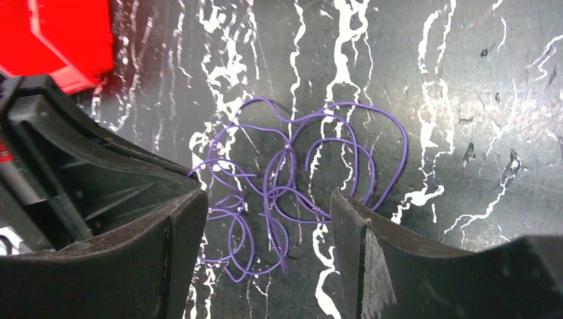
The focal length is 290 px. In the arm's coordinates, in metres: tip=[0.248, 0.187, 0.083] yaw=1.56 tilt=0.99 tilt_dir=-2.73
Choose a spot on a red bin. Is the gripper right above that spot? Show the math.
Red bin: at (55, 31)
Going straight down, the gripper lands at: (323, 185)
Offset right in the picture ≈ -0.250 m
Offset up in the picture ≈ 0.147 m
Picture right, in the arm's axes = (cos(yaw), sin(yaw)) = (cos(1.56), sin(1.56)) = (0.011, 1.000)
Picture up, in the arm's axes = (-sin(yaw), cos(yaw)) = (-1.000, 0.011)
Move = offset right · picture right + offset up · picture up = -0.250 · (0.011, 1.000) + 0.147 · (-1.000, 0.011) = (-0.150, -0.248) m
Goal = tip + move = (0.248, 0.187) + (-0.150, -0.248) = (0.098, -0.061) m
Length of the move = √((-0.150)² + (-0.248)²) = 0.290 m
Lined up (within 0.02 m)? 0.290 ≥ 0.02, so no
